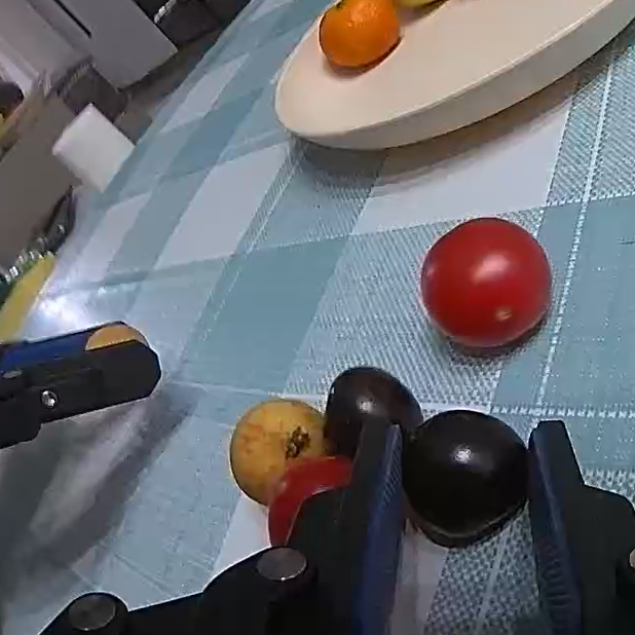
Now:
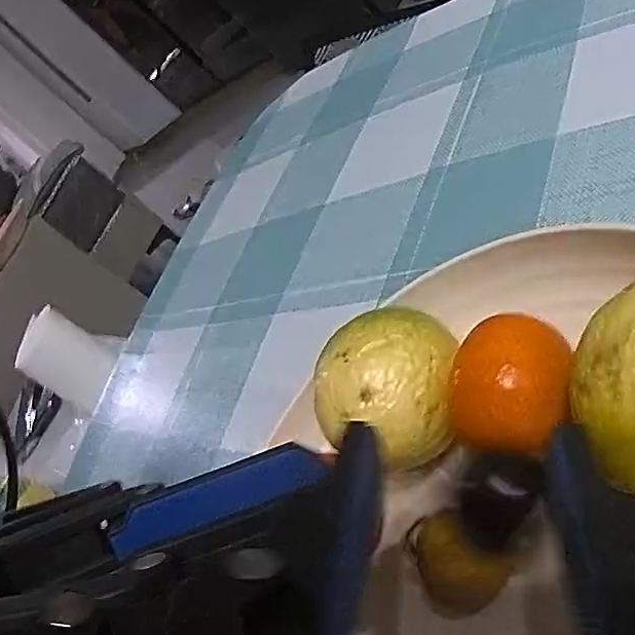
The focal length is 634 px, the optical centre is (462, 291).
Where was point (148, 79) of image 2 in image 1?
[149, 16]
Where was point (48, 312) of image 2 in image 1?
[91, 113]
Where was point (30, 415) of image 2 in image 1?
[41, 243]
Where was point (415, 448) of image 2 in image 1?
out of view
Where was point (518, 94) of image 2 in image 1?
out of view
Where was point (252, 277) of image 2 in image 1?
[295, 17]
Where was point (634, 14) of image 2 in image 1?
out of view
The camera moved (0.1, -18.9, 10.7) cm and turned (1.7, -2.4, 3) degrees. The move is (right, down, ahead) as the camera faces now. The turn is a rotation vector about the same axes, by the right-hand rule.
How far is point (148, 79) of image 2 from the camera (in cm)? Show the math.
In image 1: (149, 16)
Lens distortion: too large to triangulate
Depth by eye ≈ 272.7 cm
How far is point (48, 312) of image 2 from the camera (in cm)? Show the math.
In image 1: (91, 113)
Lens distortion: too large to triangulate
Depth by eye ≈ 52.8 cm
